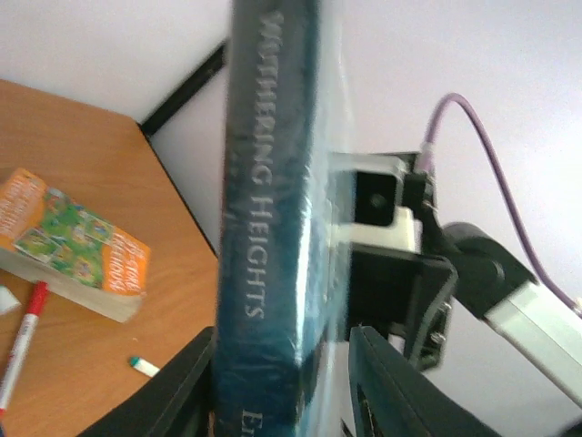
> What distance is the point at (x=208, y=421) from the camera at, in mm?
77 mm
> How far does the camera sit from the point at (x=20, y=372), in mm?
335 mm
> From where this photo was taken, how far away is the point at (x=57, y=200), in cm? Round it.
46 cm
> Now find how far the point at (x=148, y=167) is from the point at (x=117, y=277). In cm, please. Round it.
33 cm
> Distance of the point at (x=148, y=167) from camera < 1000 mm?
yes
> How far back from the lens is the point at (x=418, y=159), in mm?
298 mm
